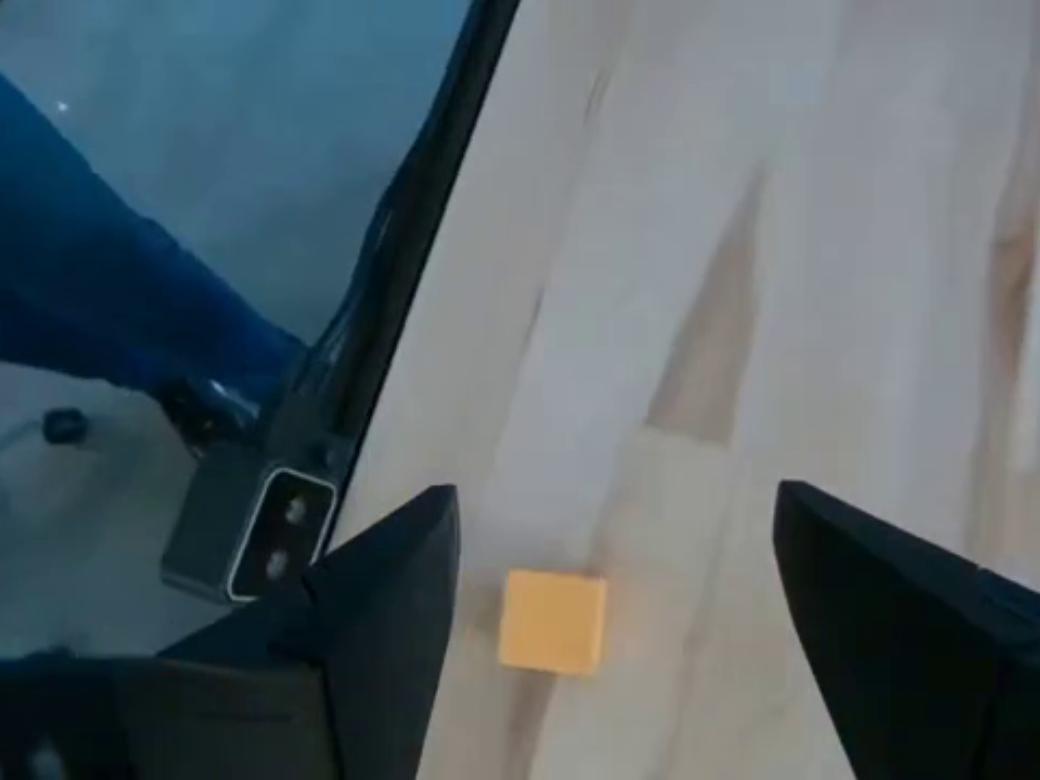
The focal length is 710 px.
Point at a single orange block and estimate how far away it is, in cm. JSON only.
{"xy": [553, 620], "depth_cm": 21.7}
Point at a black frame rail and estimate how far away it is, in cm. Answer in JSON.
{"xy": [401, 258], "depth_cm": 28.9}
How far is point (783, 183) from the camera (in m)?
0.280
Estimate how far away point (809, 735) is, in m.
0.228
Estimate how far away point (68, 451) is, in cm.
117.7
